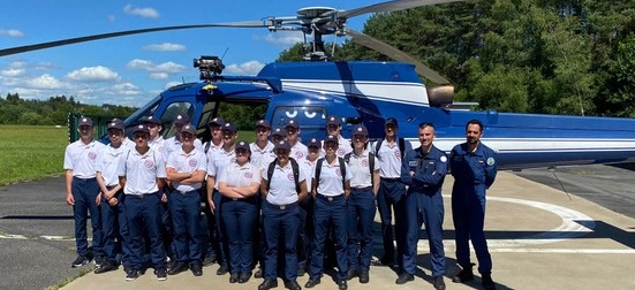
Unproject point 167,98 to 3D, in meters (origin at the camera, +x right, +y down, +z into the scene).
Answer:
(-2.18, -0.68, 7.19)

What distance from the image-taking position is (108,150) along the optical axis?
5613 mm

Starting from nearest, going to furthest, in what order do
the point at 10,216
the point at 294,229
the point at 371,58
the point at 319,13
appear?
1. the point at 294,229
2. the point at 319,13
3. the point at 10,216
4. the point at 371,58

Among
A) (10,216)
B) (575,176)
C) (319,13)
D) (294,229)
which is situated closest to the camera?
(294,229)

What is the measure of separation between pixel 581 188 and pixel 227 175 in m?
12.4

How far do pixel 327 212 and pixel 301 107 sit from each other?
2.21 meters

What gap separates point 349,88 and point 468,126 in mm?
2236

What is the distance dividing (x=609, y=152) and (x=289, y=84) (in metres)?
4.75

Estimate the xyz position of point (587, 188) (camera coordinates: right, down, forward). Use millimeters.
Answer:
(7698, 1233, 14181)

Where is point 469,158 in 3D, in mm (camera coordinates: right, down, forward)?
(1643, 143, 5362)

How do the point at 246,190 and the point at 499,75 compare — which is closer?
the point at 246,190

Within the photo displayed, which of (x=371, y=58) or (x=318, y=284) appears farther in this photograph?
(x=371, y=58)

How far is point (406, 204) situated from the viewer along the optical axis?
5498mm

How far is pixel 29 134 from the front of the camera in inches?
2502

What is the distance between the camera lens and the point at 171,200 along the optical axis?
18.1ft

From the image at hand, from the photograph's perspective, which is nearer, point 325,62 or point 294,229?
point 294,229

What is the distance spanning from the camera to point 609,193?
13087 mm

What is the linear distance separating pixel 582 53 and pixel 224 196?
93.9 feet

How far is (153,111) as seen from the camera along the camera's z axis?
23.7 ft

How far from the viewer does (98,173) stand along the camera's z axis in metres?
5.64

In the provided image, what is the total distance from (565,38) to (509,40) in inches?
139

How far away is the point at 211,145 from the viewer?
18.6ft

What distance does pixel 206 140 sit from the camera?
7.39m
